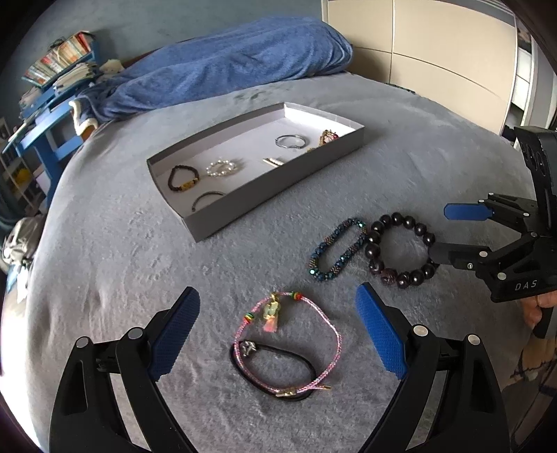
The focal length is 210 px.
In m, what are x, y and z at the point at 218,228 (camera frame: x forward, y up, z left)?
(0.207, 0.002, 0.060)

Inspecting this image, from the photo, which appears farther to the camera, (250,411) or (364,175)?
(364,175)

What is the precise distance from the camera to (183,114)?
54.0 centimetres

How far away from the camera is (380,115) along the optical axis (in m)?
0.425

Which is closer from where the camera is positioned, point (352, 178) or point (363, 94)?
point (352, 178)

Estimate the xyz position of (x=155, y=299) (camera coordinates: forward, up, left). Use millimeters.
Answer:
(164, -62, 112)

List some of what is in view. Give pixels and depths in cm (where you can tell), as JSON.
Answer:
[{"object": "grey tray", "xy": [279, 188], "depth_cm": 23.5}, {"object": "blue blanket", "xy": [226, 66], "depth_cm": 71.2}, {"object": "black cord bracelet", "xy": [275, 348]}, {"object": "pink cord bracelet", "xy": [322, 322]}, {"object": "dark blue beaded bracelet", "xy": [336, 249]}, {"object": "grey fleece cover", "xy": [104, 244], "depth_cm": 21.0}]

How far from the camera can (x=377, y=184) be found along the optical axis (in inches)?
9.67

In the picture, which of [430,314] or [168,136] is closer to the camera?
[430,314]

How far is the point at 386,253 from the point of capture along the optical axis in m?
0.179

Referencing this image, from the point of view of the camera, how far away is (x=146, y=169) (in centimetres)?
32.5

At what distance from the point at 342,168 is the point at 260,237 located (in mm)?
153

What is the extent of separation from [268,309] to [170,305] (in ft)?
0.285

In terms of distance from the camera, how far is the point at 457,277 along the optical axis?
5.82 inches

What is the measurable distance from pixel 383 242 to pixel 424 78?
1.468 metres

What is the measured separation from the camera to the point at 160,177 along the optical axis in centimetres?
29.1

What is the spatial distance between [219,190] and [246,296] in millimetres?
144

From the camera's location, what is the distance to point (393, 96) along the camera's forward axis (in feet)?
1.879
